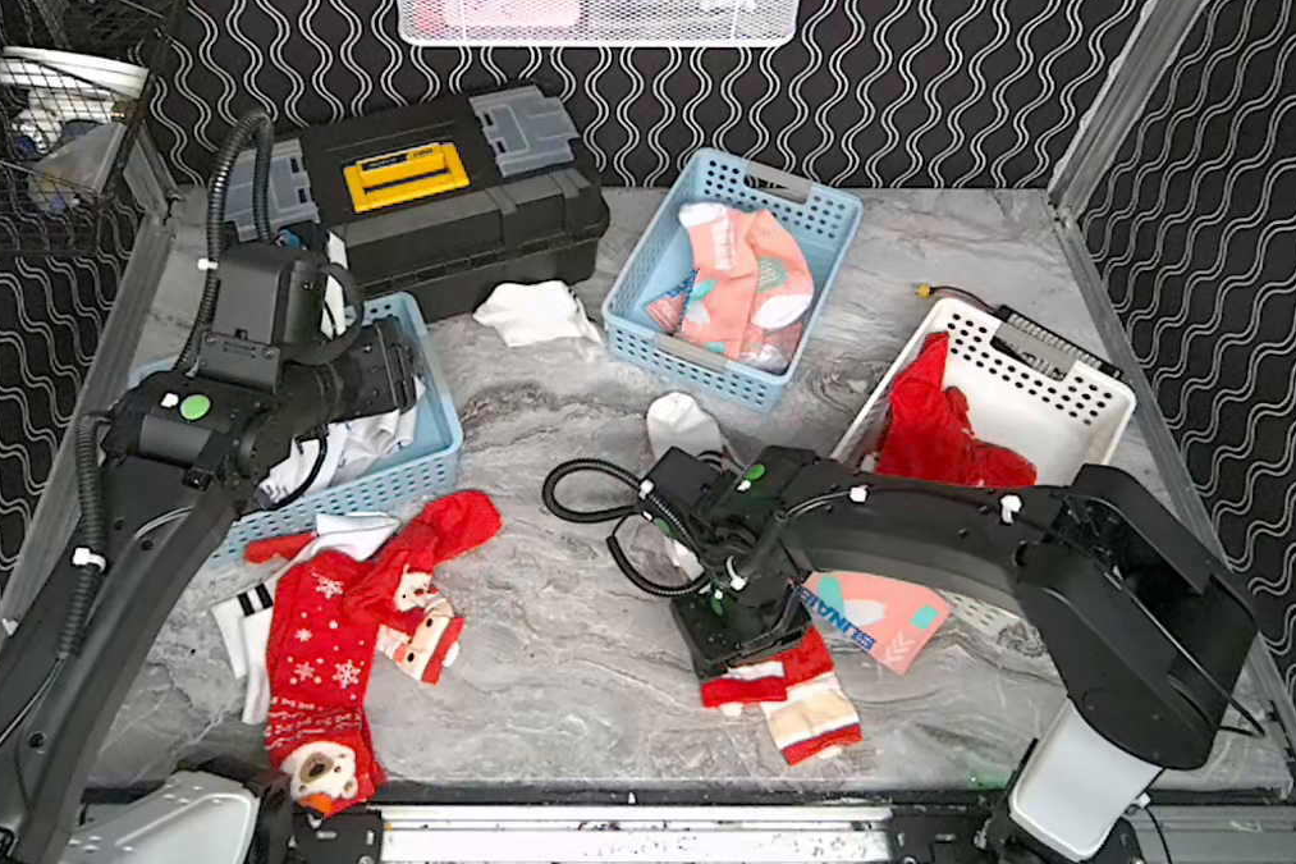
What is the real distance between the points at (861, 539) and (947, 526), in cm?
5.5
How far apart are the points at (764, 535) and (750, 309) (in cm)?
43.6
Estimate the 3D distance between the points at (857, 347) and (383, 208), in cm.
55.4
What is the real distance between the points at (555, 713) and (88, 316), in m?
0.701
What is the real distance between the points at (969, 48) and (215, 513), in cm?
97.8
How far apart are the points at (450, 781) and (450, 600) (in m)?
0.153
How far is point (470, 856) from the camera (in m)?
0.774
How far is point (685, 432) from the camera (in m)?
0.974
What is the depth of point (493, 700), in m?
0.845
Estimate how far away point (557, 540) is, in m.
0.936
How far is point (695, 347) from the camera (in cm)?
99.9
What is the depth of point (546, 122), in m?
1.058
